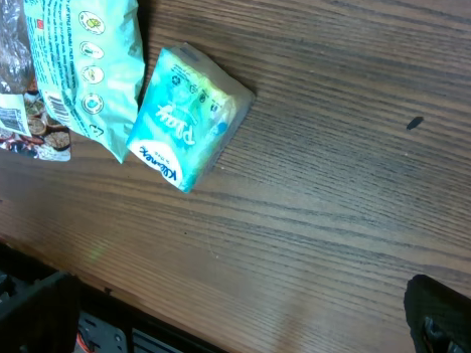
In a mirror-image copy of this picture, where would the mint-green snack packet at column 82, row 21 be relative to the teal Play packet at column 197, row 102: left or right?
right
To push the teal Play packet at column 197, row 102 toward the mint-green snack packet at column 82, row 21, which side of the teal Play packet at column 197, row 102 does my hand go on, left or right, from the camera's view?
right
